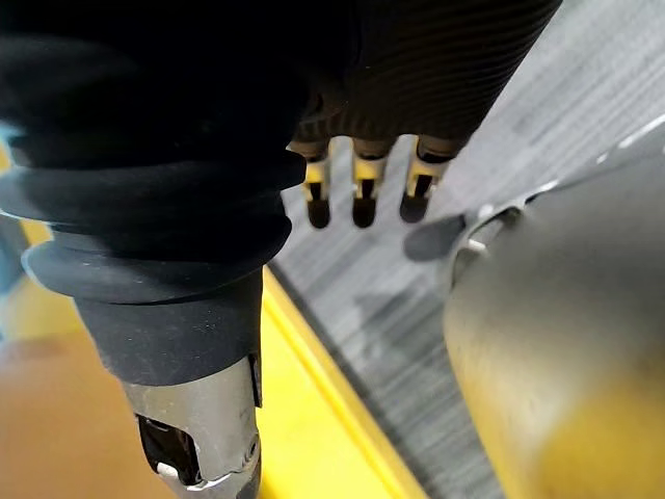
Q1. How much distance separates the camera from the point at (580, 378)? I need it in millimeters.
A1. about 77 millimeters

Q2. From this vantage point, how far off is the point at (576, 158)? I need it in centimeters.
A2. about 47.2 centimeters

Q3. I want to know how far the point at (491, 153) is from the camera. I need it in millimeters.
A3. about 498 millimeters

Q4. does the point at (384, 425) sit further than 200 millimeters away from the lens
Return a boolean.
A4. true

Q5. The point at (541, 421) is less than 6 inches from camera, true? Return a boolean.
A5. true

